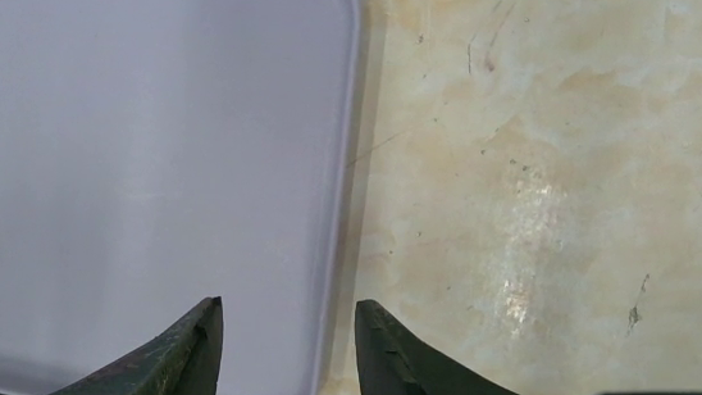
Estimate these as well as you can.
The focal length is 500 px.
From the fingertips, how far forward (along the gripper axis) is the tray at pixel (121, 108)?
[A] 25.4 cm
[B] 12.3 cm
[B]
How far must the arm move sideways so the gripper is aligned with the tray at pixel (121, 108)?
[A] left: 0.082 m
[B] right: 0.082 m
[A]
